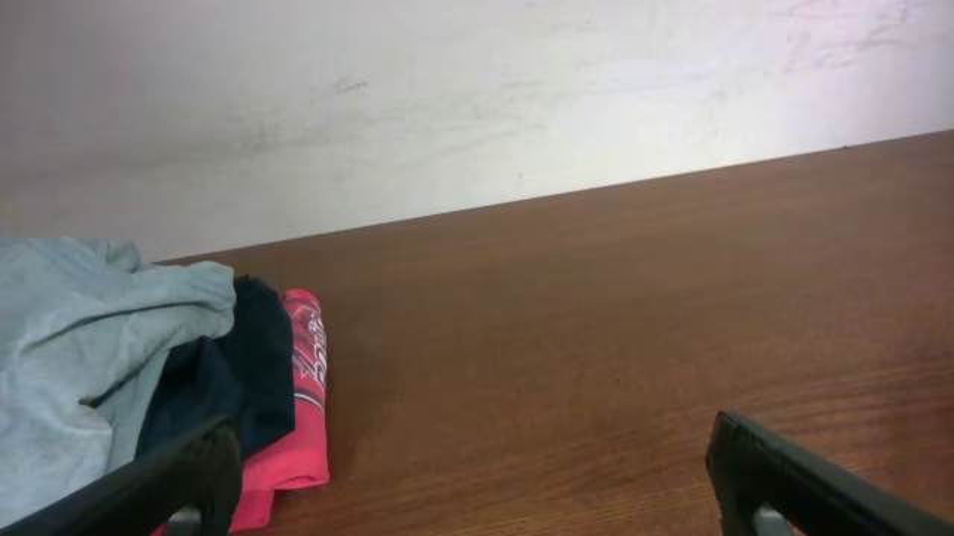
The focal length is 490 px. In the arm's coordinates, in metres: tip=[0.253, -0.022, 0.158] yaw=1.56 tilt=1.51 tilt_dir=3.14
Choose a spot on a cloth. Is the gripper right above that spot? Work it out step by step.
Cloth: at (100, 310)
Spot straight below the gripper: below the picture
Offset right in the picture ≈ -0.208 m
Offset up in the picture ≈ 0.145 m
Picture right, in the arm's axes = (cos(yaw), sin(yaw)) = (cos(1.56), sin(1.56)) = (0.011, 1.000)
Picture up, in the arm's axes = (-sin(yaw), cos(yaw)) = (-1.000, 0.011)
Move = offset right × picture right + offset up × picture up = -0.208 × (0.011, 1.000) + 0.145 × (-1.000, 0.011) = (-0.147, -0.206) m
New position = tip + move = (0.253, -0.022) + (-0.147, -0.206) = (0.106, -0.228) m
Distance to move = √((-0.147)² + (-0.206)²) = 0.253 m
Lined up (within 0.02 m)? 0.253 ≥ 0.02, so no
